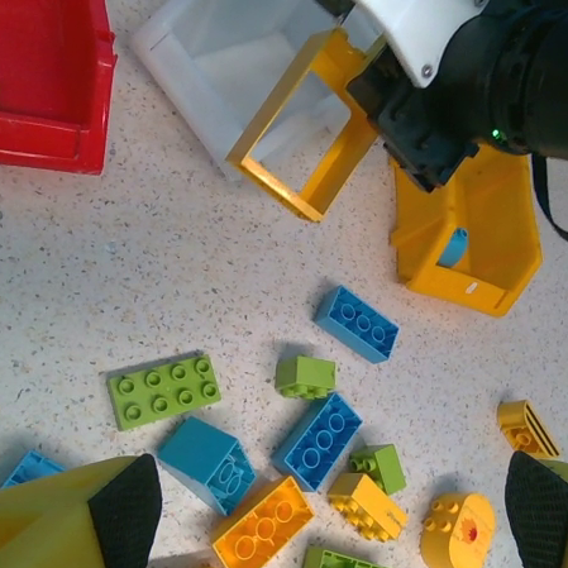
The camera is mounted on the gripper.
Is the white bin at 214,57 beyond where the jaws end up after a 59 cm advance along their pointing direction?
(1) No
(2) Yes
(1) No
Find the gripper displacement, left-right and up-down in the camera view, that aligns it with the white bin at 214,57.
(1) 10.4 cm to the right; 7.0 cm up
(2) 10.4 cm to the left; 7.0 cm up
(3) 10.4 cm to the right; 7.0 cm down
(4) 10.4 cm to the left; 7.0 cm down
(2) 10.4 cm to the left; 7.0 cm up
